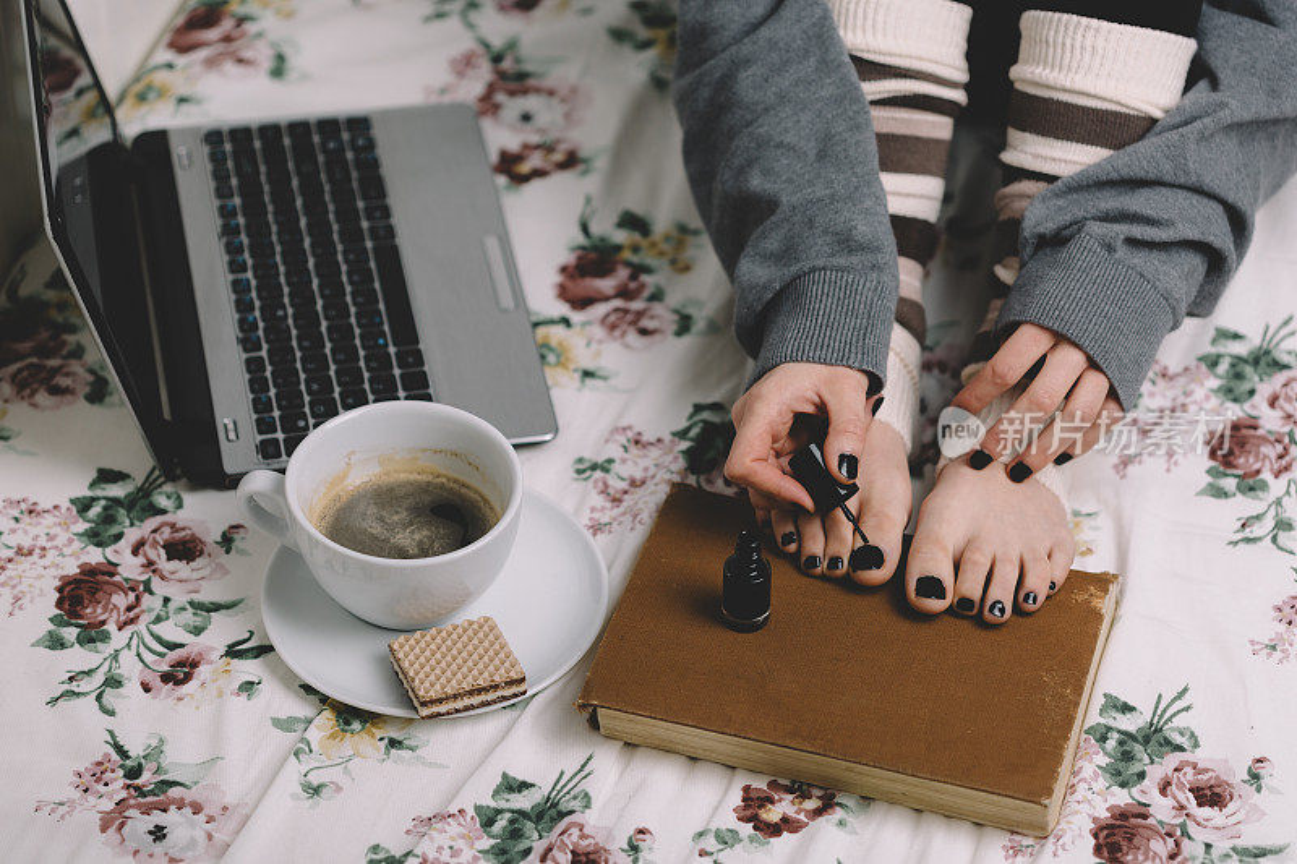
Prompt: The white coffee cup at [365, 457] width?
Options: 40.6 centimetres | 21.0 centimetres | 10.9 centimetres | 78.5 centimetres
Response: 10.9 centimetres

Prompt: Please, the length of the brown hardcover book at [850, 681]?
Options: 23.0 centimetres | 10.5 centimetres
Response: 23.0 centimetres

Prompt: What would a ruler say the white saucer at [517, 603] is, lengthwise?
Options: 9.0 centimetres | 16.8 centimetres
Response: 16.8 centimetres

